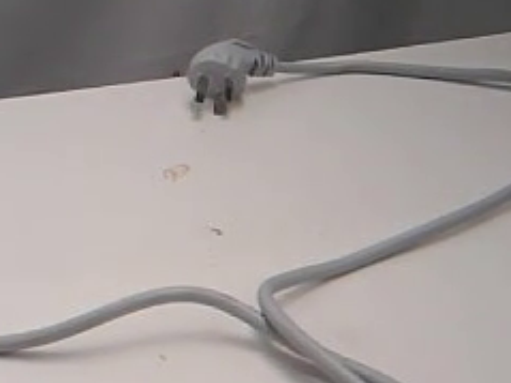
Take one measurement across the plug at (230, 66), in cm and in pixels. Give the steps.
Physical size: about 4.7 cm
Opposite edges: (195, 97), (253, 47)
Apparent size = sqrt((253 - 195)^2 + (97 - 47)^2) = 77 px
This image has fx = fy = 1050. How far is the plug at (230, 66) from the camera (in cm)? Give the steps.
Distance = focal length * physical size / apparent size = 1050 * 4.7 / 77 = 64.1 cm
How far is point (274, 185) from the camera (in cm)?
54.9
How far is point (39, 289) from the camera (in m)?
0.48
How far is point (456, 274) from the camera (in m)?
0.47
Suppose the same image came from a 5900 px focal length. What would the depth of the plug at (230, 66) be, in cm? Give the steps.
Distance = focal length * physical size / apparent size = 5900 * 4.7 / 77 = 360.1 cm
